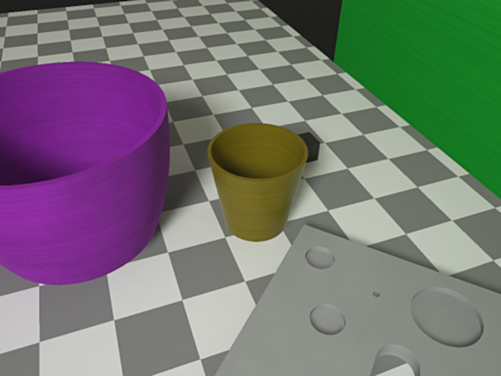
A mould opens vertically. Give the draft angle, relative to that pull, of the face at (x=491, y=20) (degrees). approximately 0°
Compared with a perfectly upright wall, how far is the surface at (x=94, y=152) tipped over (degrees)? approximately 16°
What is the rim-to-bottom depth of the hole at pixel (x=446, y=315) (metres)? approximately 0.005 metres
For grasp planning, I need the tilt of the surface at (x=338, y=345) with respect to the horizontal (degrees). approximately 0°
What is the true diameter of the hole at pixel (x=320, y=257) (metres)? approximately 0.024 metres
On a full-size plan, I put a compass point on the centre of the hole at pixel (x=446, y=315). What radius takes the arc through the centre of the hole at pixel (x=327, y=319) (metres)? approximately 0.088 metres
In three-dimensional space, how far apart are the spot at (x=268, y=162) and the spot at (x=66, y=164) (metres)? approximately 0.208 metres
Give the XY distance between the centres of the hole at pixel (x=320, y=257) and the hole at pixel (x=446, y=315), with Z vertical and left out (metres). approximately 0.102 metres
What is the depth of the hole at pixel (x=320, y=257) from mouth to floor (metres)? approximately 0.005 metres
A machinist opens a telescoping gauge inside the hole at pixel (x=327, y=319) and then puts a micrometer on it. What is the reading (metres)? approximately 0.026 metres
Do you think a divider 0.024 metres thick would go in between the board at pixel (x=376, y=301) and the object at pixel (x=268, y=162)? no
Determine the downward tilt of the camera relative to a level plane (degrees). approximately 40°
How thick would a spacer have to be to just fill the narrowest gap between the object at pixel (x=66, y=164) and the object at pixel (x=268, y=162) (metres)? approximately 0.031 metres
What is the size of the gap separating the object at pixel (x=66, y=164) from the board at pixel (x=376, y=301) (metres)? approximately 0.109 metres
